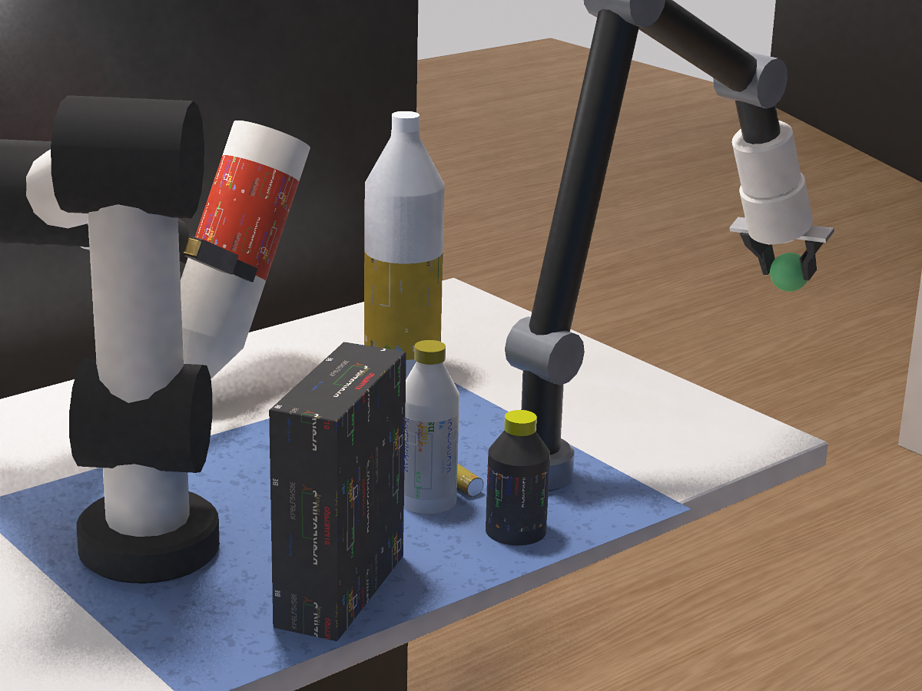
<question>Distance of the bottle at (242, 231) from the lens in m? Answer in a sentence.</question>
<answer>The distance from the camera to the bottle at (242, 231) is 1.85 m.</answer>
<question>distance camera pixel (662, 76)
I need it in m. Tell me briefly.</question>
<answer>Looking through the camera, pixel (662, 76) is about 7.32 m away.</answer>
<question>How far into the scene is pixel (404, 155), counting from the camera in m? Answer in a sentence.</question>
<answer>Seen from the camera, pixel (404, 155) lies at a depth of 1.87 m.</answer>
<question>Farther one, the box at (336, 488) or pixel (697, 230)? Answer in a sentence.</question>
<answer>Of the box at (336, 488) and pixel (697, 230), the one farther from the camera is pixel (697, 230).</answer>
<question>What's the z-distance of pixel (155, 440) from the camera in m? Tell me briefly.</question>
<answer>The camera's distance to pixel (155, 440) comes out to 1.51 m.</answer>
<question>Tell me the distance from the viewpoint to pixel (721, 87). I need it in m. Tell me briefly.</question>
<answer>Measured from the camera, pixel (721, 87) is 1.85 m away.</answer>
